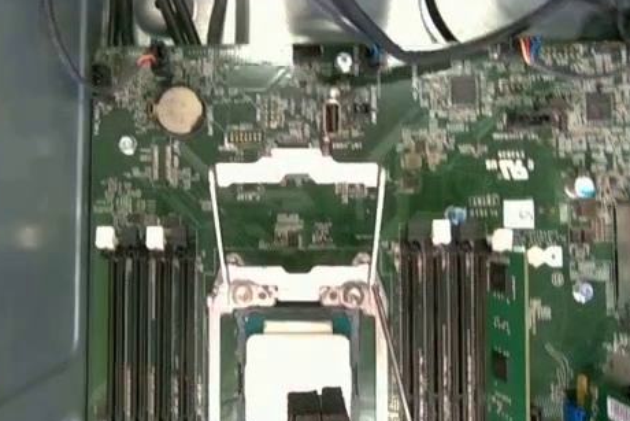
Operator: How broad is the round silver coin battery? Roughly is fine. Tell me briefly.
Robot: My estimate is 20 mm.
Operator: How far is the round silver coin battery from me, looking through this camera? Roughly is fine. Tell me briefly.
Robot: Around 232 mm.
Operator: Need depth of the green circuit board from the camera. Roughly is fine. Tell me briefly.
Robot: Looks like 234 mm.
